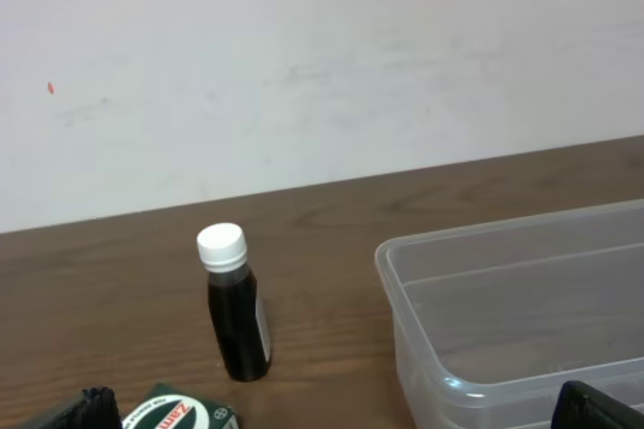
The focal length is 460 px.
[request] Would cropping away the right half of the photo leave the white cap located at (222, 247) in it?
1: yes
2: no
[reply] 1
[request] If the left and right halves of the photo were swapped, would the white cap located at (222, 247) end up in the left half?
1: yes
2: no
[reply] 2
